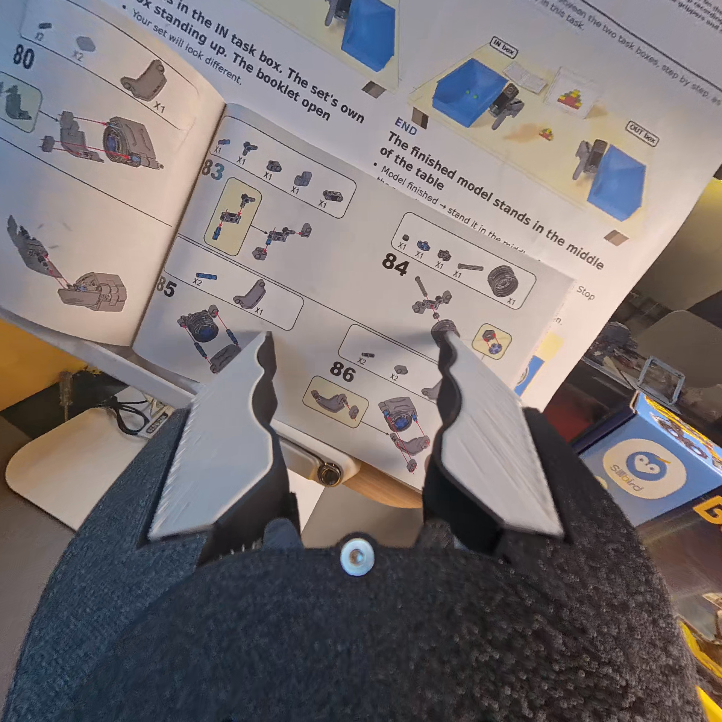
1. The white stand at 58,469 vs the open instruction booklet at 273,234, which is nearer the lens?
the open instruction booklet
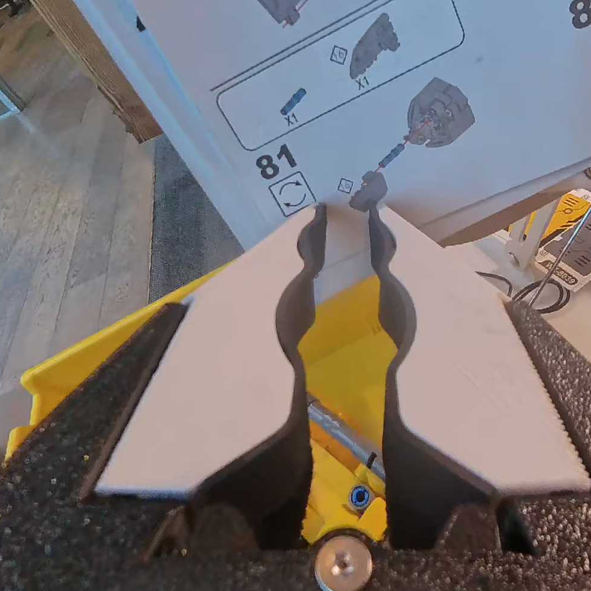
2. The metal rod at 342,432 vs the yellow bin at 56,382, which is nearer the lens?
the metal rod
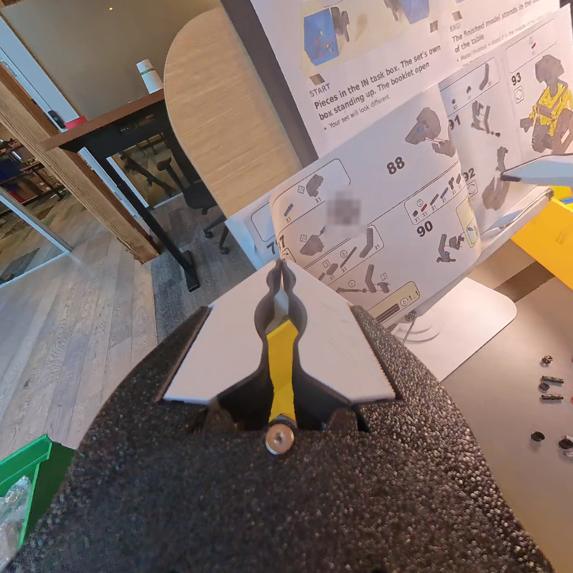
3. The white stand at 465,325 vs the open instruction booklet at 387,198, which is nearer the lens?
the open instruction booklet
